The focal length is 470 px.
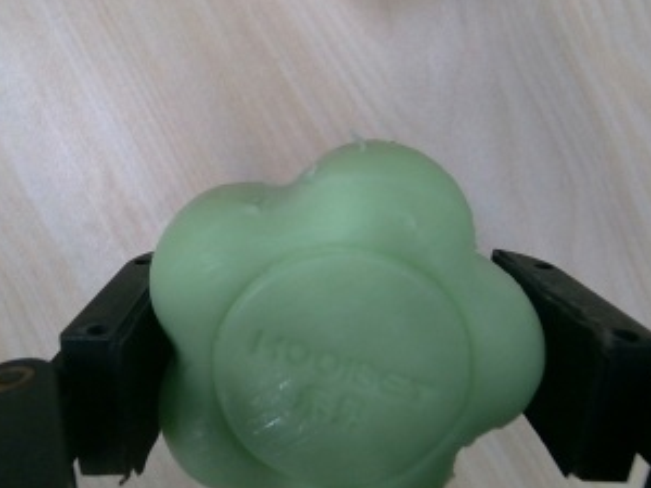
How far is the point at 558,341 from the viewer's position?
78 millimetres

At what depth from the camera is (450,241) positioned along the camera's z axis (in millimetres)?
67

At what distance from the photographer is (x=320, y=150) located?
15.3 centimetres

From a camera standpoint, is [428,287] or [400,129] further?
[400,129]

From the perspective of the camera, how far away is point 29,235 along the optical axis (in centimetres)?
14.8

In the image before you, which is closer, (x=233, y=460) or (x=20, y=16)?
(x=233, y=460)

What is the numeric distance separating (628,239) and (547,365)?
0.342 feet

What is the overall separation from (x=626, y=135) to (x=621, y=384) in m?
0.12

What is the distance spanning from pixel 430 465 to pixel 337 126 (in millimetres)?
109

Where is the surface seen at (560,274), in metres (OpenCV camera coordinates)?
(0.042, 0.005, 0.088)

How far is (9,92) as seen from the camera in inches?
5.64

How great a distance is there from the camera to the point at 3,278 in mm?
149

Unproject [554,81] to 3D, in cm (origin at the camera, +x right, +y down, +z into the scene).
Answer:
(7.3, -5.2, 15.6)

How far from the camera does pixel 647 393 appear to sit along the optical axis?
7.0 cm

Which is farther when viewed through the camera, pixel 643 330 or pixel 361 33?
pixel 361 33

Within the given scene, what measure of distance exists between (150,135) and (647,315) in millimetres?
175

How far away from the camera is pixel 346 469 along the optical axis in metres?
0.07

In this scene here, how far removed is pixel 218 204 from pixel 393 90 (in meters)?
0.10

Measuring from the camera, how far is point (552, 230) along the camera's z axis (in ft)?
0.53

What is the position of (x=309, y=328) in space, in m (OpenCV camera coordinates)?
(-0.002, 0.012, 0.064)

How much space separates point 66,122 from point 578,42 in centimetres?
16.6
